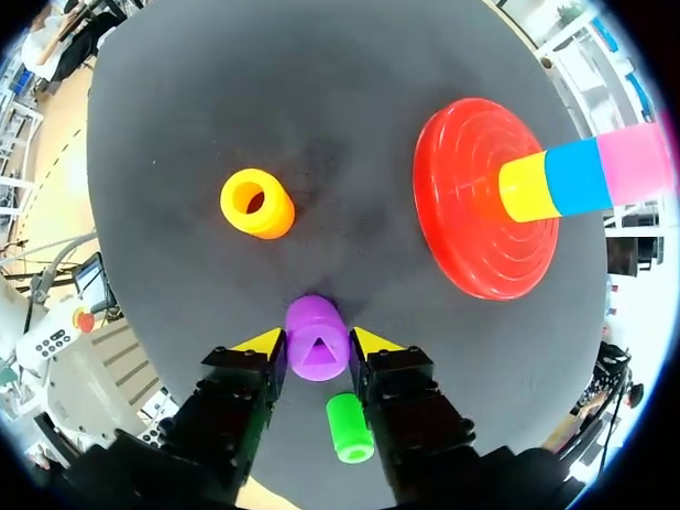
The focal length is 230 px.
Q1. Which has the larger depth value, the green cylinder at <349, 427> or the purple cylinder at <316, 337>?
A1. the green cylinder

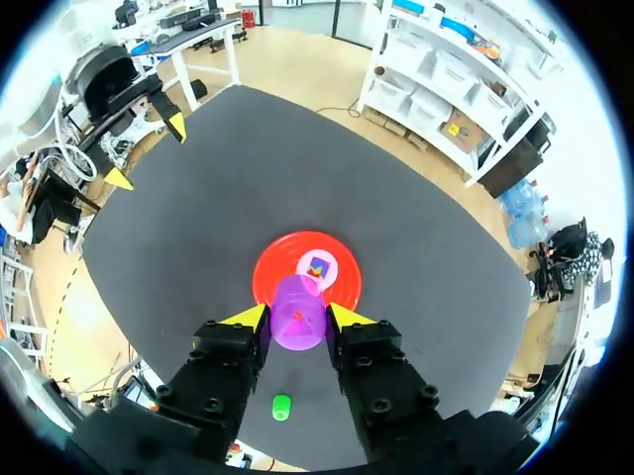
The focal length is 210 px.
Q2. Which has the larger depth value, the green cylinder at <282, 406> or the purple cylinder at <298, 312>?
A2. the green cylinder

